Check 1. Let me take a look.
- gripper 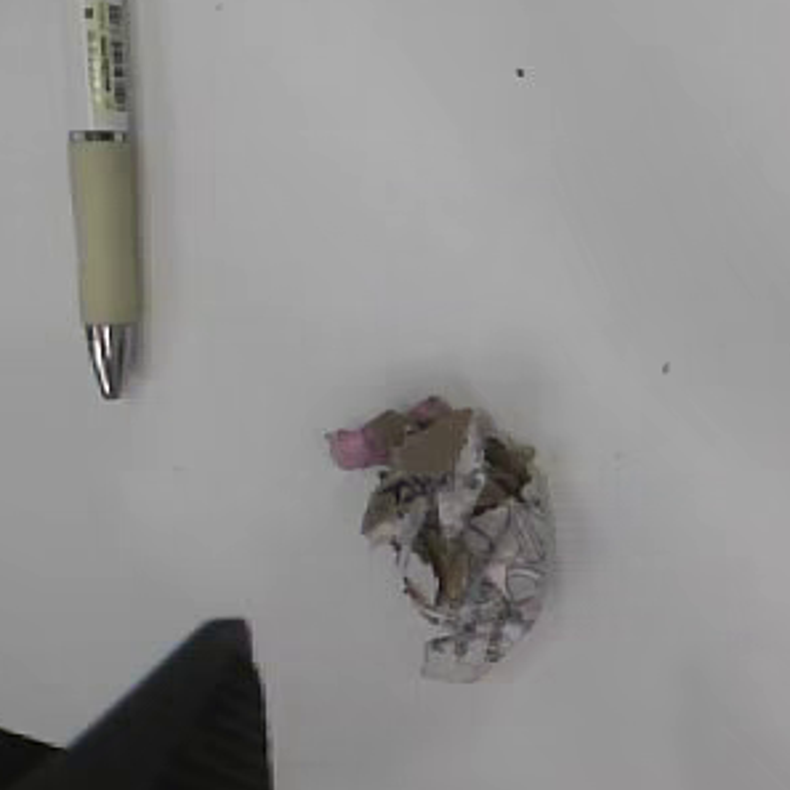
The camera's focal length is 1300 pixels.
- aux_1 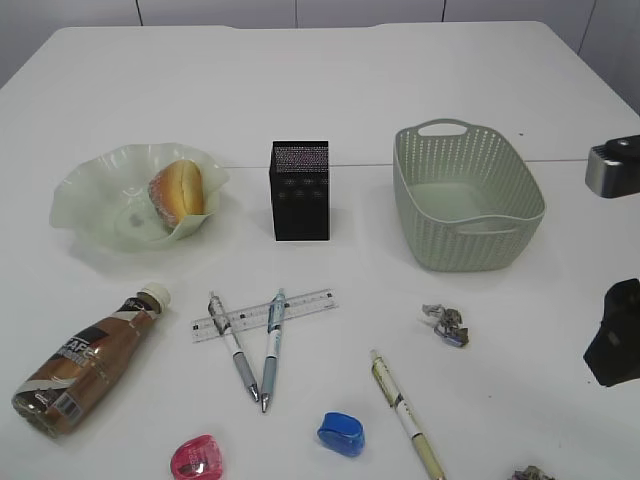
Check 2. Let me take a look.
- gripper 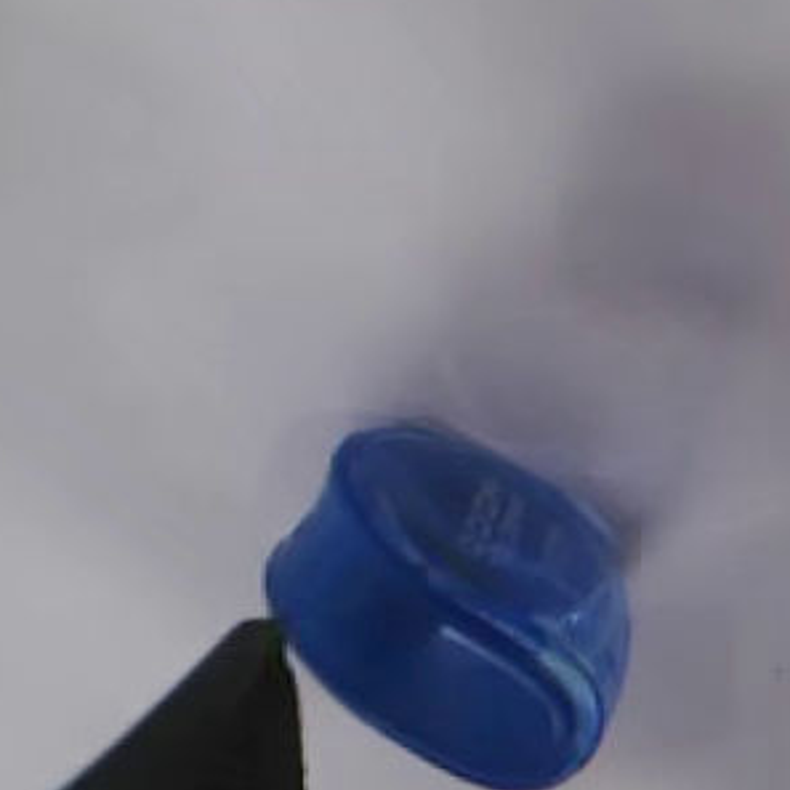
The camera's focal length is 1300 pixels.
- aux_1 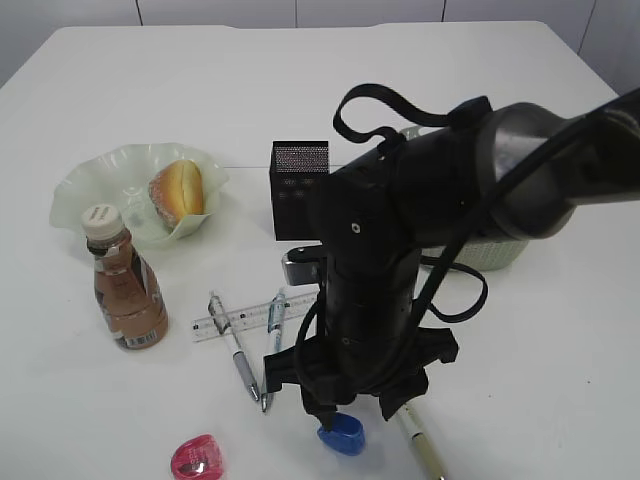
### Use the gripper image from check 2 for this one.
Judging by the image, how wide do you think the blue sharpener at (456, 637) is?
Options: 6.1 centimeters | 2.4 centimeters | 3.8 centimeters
3.8 centimeters

